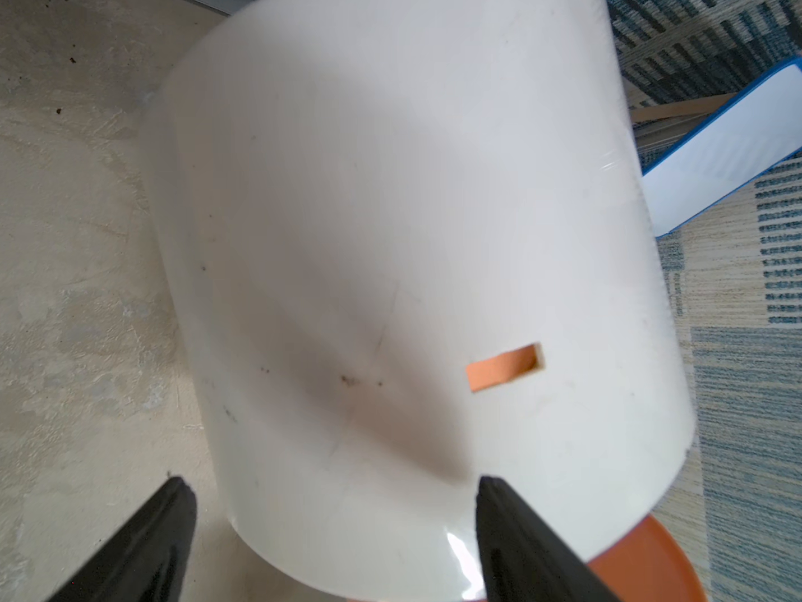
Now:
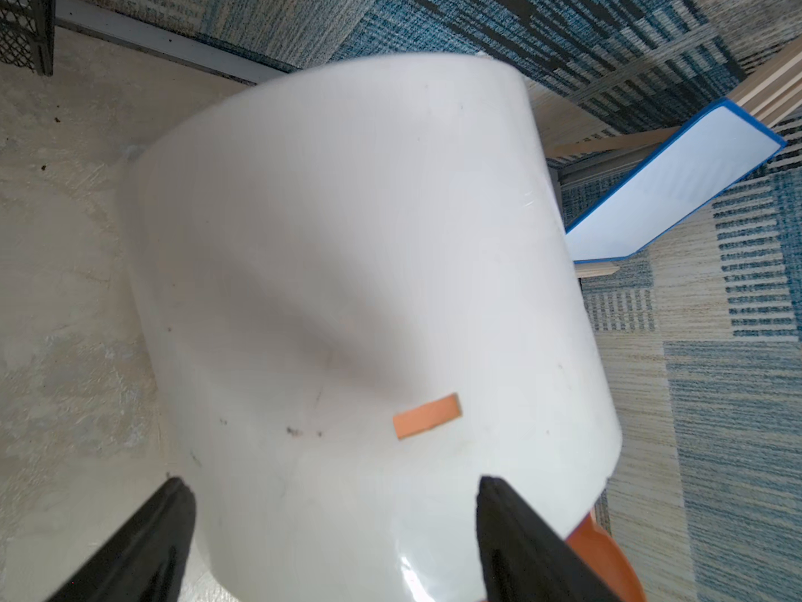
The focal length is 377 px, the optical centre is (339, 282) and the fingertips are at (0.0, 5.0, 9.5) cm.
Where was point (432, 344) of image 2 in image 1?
[509, 287]
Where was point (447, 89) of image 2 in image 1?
out of view
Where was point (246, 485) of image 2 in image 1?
[290, 441]
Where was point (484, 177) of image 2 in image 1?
[570, 99]
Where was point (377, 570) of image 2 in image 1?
[433, 540]
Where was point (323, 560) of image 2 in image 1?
[376, 526]
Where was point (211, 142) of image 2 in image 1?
[253, 45]
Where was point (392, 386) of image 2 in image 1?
[465, 332]
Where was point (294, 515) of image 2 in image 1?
[345, 476]
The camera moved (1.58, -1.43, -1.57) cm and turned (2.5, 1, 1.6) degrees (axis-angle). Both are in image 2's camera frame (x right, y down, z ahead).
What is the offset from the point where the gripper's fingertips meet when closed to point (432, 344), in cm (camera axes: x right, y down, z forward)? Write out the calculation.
In image 1: (509, 287)
Lens distortion: small
Without the rotation = (509, 287) rotated by (-2.5, -1, -1.6) degrees = (502, 299)
Parallax in x = 502 - 432 = 70 px
Pixels from centre = 502 - 339 = 163 px
Depth = (focal length · move right - pixels from centre · move ahead) / parallax = (377 · 1.58 - 163 · (-1.57)) / 70 = (595.66 - (-255.91)) / 70 = 851.57 / 70 = 12.2 cm
Right of the camera = (x - centre x) · depth / focal length = (432 - 339) · 12.2 / 377 = 3.0 cm
Down from the camera = (y - centre y) · depth / focal length = (344 - 282) · 12.2 / 377 = 2.0 cm
From the fingertips = (right, down, depth) - fingertips = (3.0, 2.0, 12.2) - (0.0, 5.0, 9.5) = (3.0, -3.0, 2.7) cm
Would closing now pinch that exact spot? no
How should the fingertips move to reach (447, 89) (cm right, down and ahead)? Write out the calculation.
In image 1: out of view, so can't triangulate
Depth ≈ 13.0 cm
Right of the camera ≈ 3.7 cm
Down from the camera ≈ -6.3 cm
From the fingertips = (right, down, depth) - fingertips = (3.7, -6.3, 13.0) - (0.0, 5.0, 9.5) = (3.7, -11.3, 3.5) cm
Would closing now pinch that exact spot? no
